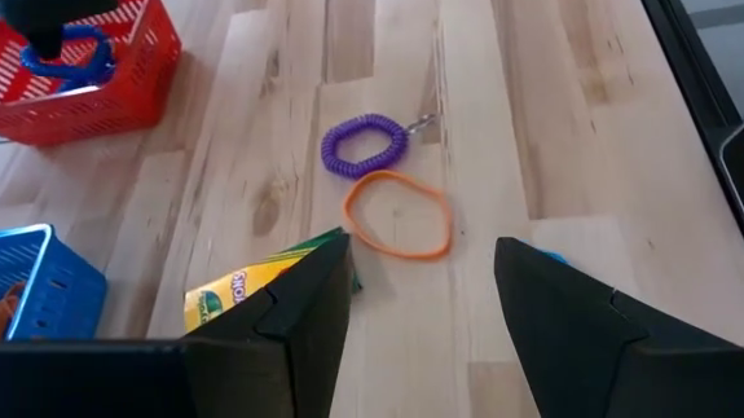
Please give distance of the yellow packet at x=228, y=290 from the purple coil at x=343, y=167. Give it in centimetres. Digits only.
9.7
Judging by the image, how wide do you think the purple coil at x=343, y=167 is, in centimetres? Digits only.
5.6
